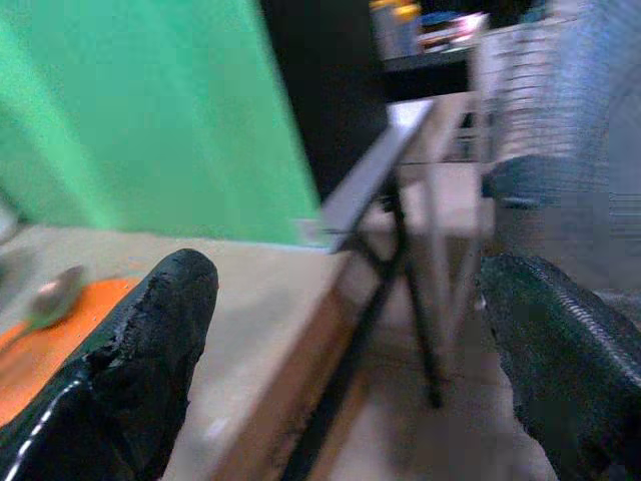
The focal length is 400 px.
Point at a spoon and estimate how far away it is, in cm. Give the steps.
Location: (50, 297)
Edge pixels: (31, 302), (57, 323)
Size in the image = √((57 − 31)² + (323 − 302)²) = 33 px
Physical size ≈ 3.0 cm
Depth = focal length × physical size / size in the image = 400 × 3.0 / 33 = 36.4 cm
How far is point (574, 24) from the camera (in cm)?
28.3
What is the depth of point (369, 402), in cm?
92.5
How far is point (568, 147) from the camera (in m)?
0.309
